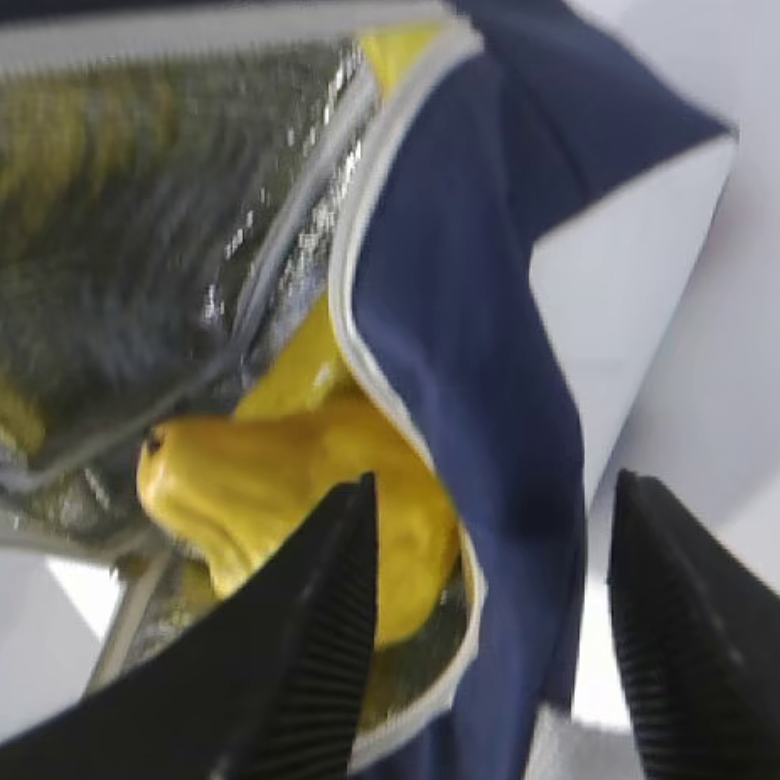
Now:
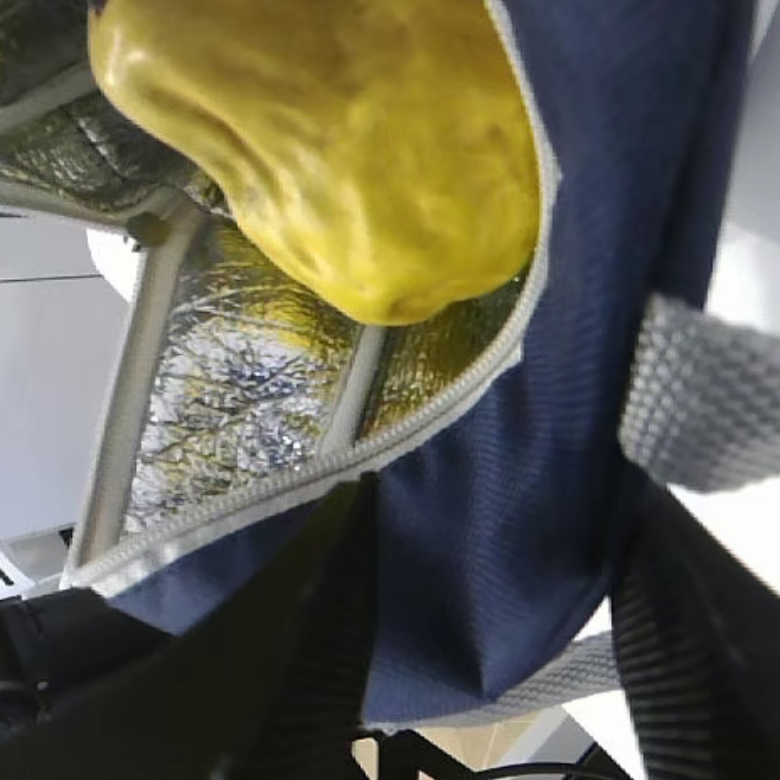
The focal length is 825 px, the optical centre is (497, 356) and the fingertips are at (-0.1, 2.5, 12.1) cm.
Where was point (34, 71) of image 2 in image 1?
[65, 438]
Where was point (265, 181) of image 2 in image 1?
[242, 560]
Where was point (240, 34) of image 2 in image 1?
[245, 471]
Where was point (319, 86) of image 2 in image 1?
[291, 503]
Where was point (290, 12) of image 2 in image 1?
[281, 457]
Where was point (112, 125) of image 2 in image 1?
[111, 475]
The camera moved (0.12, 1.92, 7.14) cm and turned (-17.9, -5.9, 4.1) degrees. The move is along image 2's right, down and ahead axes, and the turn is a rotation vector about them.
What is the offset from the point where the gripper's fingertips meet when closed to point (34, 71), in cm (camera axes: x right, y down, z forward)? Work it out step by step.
Match in image 1: (65, 438)
Lens distortion: small
Corrected for the turn = (65, 438) rotated by (17.9, 5.9, -4.1) degrees = (161, 207)
Parallax in y = 207 - 71 = 136 px
Pixels from centre = 207 - 356 = -149 px
Depth = (focal length × move down - pixels from centre × move ahead) / parallax = (825 × 1.92 - (-149) × 7.14) / 136 = (1584 - (-1063.86)) / 136 = 2647.86 / 136 = 19.5 cm
Right of the camera = (x - centre x) × depth / focal length = (34 - 497) × 19.5 / 825 = -10.9 cm
Down from the camera = (y - centre y) × depth / focal length = (71 - 356) × 19.5 / 825 = -6.7 cm
Offset = (right, down, depth) - fingertips = (-10.9, -6.7, 19.5) - (-0.1, 2.5, 12.1) = (-10.8, -9.2, 7.4) cm
Between the fingers? no
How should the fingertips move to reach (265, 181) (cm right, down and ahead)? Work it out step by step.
Match in image 1: (242, 560)
Lens distortion: small
Corrected for the turn = (242, 560) rotated by (17.9, 5.9, -4.1) degrees = (344, 310)
Parallax in y = 310 - 181 = 129 px
Pixels from centre = 310 - 356 = -46 px
Depth = (focal length × move down - pixels from centre × move ahead) / parallax = (825 × 1.92 - (-46) × 7.14) / 129 = (1584 - (-328.44)) / 129 = 1912.44 / 129 = 14.8 cm
Right of the camera = (x - centre x) × depth / focal length = (265 - 497) × 14.8 / 825 = -4.2 cm
Down from the camera = (y - centre y) × depth / focal length = (181 - 356) × 14.8 / 825 = -3.1 cm
Offset = (right, down, depth) - fingertips = (-4.2, -3.1, 14.8) - (-0.1, 2.5, 12.1) = (-4.1, -5.6, 2.7) cm
Between the fingers? no
